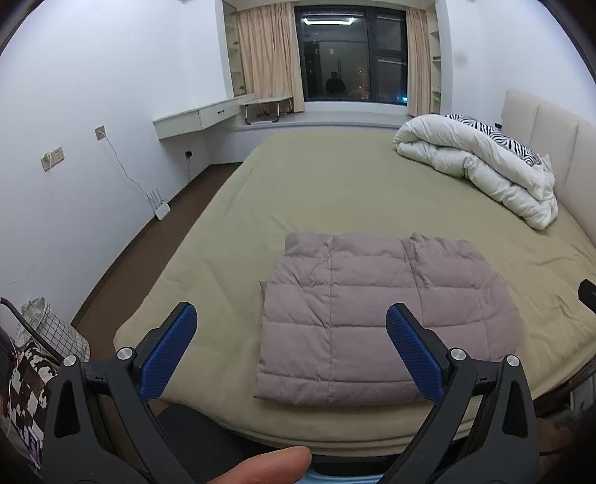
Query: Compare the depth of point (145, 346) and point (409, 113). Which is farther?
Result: Point (409, 113)
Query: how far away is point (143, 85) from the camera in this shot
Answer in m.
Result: 1.27 meters
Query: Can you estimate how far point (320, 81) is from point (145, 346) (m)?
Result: 3.29 meters
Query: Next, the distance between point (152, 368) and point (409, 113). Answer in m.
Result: 3.32 meters
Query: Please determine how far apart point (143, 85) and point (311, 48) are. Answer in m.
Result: 2.13 meters
